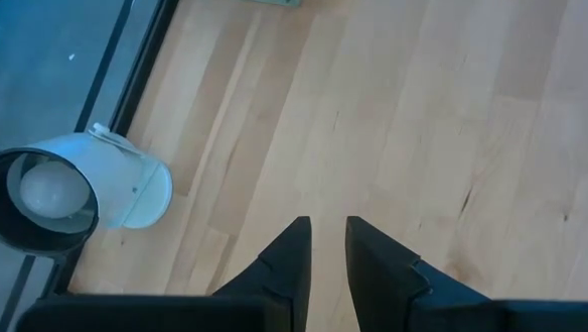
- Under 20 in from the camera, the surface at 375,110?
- yes
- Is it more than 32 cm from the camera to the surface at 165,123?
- yes
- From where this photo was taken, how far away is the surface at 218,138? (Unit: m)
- Estimated at 0.452 m.
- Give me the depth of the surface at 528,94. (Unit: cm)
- 34.5 cm or so.
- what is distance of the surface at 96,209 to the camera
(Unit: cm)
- Estimated at 31.0 cm.
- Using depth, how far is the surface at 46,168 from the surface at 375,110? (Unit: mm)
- approx 355 mm
